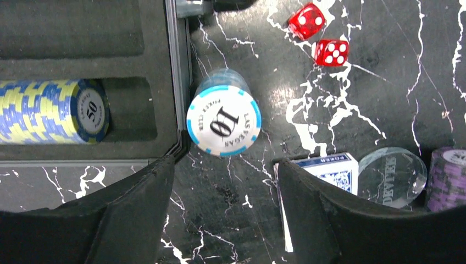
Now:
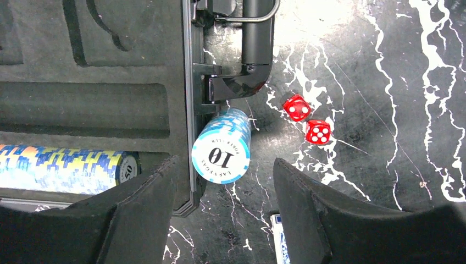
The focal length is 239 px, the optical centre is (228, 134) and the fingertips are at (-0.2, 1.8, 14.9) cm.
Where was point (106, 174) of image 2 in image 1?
[57, 108]
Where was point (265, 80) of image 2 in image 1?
out of view
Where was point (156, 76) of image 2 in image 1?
out of view
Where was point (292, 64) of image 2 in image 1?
out of view
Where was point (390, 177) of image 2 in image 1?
[410, 109]
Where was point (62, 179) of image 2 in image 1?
out of view
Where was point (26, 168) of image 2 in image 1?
out of view
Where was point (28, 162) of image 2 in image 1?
out of view
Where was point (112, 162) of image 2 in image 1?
[64, 92]
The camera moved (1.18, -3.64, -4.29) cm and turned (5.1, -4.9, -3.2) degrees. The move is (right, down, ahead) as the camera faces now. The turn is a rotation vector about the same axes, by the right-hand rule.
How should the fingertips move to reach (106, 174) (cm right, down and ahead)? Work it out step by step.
Same point in image 1: (57, 108)
Lens distortion: small
Corrected for the turn = (57, 108) rotated by (-5.1, 4.9, 3.2) degrees = (88, 122)
Parallax in y = 122 - 174 = -52 px
Pixels from centre = 122 - 134 = -12 px
Depth = (focal length * move down - pixels from centre * move ahead) / parallax = (239 * (-3.64) - (-12) * (-4.29)) / (-52) = (-869.96 - 51.48) / (-52) = -921.44 / (-52) = 17.7 cm
Right of the camera ≈ -9.2 cm
Down from the camera ≈ 3.0 cm
Offset = (right, down, depth) - fingertips = (-9.2, 3.0, 17.7) - (-0.2, 1.8, 14.9) = (-9.0, 1.2, 2.8) cm
Would the fingertips close on that exact spot? no
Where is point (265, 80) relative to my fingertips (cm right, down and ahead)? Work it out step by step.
Same point in image 1: out of view, so can't triangulate
Depth ≈ 19.6 cm
Right of the camera = (x - centre x) * depth / focal length = (265 - 228) * 19.6 / 239 = 3.0 cm
Down from the camera = (y - centre y) * depth / focal length = (80 - 134) * 19.6 / 239 = -4.4 cm
Offset = (right, down, depth) - fingertips = (3.0, -4.4, 19.6) - (-0.2, 1.8, 14.9) = (3.2, -6.2, 4.7) cm
Would the fingertips close on that exact spot? no
